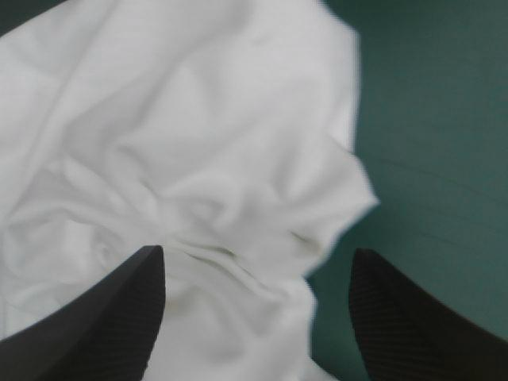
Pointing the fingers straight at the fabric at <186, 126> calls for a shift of 1.5 inches to the left and 0.9 inches up.
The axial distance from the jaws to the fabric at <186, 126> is 3.9 inches.
